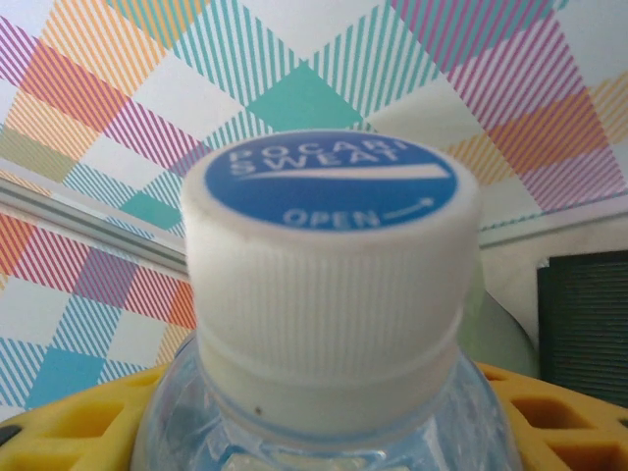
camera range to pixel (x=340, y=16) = 303 mm
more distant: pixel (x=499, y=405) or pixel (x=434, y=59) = pixel (x=434, y=59)
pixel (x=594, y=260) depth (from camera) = 363 mm
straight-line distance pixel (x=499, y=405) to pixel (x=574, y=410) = 13 mm
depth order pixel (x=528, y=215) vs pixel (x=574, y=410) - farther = pixel (x=528, y=215)
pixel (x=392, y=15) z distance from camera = 298 mm
